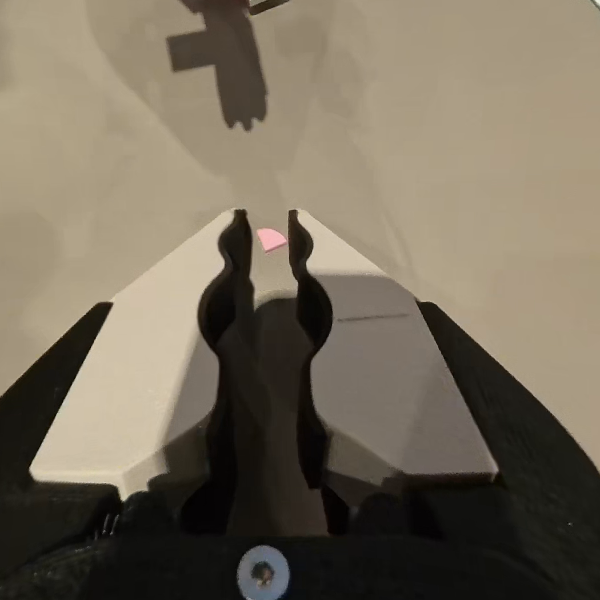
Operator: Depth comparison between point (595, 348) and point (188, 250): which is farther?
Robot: I'd go with point (595, 348).
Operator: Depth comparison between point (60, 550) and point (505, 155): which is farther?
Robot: I'd go with point (505, 155).
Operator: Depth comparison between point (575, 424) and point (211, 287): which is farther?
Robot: I'd go with point (575, 424).
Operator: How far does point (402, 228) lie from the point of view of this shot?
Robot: It's roughly 6.1 inches from the lens.
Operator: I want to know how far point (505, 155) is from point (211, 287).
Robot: Around 4.8 inches, point to point.
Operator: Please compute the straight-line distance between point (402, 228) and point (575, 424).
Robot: Close to 3.1 inches.
